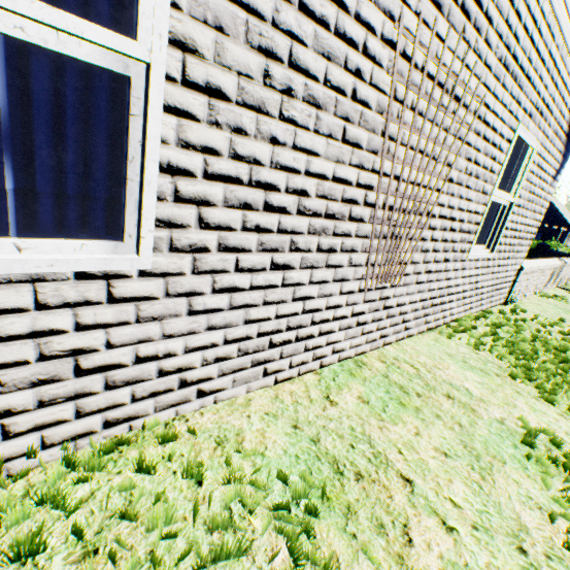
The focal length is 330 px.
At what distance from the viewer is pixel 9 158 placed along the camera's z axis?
1.32m

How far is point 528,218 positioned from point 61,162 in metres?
6.40

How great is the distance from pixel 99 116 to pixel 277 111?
812 millimetres

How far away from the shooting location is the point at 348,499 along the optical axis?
1556mm

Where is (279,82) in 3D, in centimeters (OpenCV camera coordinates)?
(-2, -98, 162)

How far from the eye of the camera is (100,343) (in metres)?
1.50

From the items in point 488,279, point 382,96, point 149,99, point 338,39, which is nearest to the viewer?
point 149,99

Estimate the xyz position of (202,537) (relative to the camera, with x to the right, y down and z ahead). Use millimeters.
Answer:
(-308, 947, 1224)

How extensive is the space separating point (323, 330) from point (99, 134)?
1.93 meters

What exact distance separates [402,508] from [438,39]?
2.90 m

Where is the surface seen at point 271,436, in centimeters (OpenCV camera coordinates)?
(-8, 87, 188)

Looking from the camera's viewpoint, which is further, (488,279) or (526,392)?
(488,279)

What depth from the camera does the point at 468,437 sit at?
7.43ft

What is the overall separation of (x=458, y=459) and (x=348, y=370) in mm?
1052

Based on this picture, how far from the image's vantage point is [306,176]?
195 centimetres

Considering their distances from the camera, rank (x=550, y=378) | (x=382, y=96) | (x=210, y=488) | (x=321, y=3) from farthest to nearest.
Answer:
(x=550, y=378) > (x=382, y=96) > (x=321, y=3) > (x=210, y=488)

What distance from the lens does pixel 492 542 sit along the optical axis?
4.94 feet

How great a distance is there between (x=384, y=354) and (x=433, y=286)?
1080 millimetres

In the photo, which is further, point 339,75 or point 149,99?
point 339,75

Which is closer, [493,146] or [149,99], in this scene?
[149,99]

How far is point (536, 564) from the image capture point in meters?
1.44

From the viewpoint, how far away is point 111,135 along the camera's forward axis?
5.13ft

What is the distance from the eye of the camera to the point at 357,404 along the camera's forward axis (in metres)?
2.39
